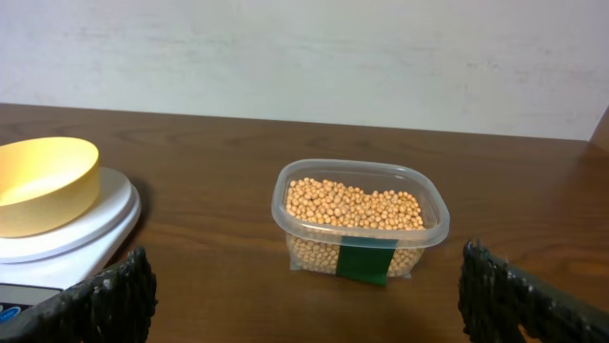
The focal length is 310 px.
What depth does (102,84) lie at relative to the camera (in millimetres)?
595

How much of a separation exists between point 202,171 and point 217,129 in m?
0.146

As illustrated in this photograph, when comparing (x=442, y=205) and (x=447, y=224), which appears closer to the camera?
(x=447, y=224)

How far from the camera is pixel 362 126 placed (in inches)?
23.93

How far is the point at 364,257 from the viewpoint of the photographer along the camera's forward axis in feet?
0.883

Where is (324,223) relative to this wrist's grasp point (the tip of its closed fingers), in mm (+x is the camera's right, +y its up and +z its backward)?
(21, -13, -180)

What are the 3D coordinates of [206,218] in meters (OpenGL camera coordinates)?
(-0.113, -0.057, -0.364)

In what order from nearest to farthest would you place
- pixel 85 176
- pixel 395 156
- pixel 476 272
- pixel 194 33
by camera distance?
pixel 476 272
pixel 85 176
pixel 395 156
pixel 194 33

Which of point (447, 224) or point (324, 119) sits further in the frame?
point (324, 119)

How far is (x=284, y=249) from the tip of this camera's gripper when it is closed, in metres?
0.237

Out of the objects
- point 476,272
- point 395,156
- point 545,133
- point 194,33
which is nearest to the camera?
point 476,272

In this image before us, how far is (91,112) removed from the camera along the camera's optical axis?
62.4 cm

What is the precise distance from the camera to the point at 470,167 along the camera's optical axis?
0.482 metres

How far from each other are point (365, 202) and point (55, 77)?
0.645 metres

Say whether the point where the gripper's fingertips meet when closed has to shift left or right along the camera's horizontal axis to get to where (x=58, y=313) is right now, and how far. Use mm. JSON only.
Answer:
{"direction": "left", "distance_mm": 50}

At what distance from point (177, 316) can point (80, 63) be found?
550mm

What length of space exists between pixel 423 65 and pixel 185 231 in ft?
1.591

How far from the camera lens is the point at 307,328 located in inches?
9.97

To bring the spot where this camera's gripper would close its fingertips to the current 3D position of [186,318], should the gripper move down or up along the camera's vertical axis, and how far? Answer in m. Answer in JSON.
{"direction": "down", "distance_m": 0.090}

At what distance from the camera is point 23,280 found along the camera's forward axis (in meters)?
0.256

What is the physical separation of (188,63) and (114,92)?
6.66 inches

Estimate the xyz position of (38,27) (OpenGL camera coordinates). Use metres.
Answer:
(-0.468, 0.253, -0.544)

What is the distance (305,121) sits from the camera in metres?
0.621

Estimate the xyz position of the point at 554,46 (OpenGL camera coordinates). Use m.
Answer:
(0.440, 0.215, -0.532)

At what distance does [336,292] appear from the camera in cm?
28.2

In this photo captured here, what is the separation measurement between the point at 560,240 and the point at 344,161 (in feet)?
0.850

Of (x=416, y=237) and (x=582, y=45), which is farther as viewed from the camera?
(x=582, y=45)
